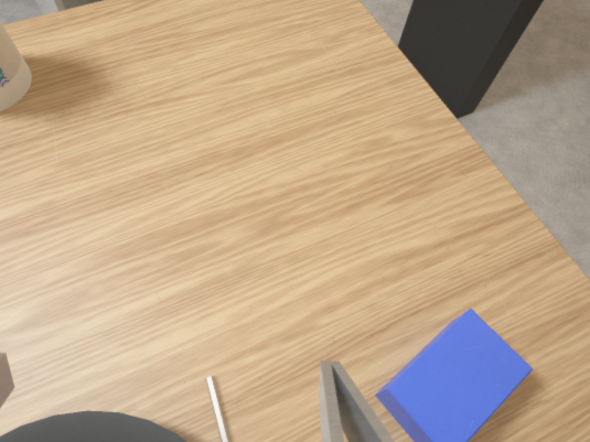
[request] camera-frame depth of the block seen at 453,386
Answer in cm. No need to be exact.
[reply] 19 centimeters
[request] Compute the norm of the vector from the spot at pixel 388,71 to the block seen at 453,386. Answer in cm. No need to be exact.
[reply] 21 centimeters
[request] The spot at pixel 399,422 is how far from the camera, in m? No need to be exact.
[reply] 0.20 meters
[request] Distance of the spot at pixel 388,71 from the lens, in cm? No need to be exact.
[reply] 30 centimeters
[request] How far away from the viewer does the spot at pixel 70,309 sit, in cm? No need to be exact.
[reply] 22 centimeters
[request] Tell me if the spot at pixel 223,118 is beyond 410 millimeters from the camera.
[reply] No
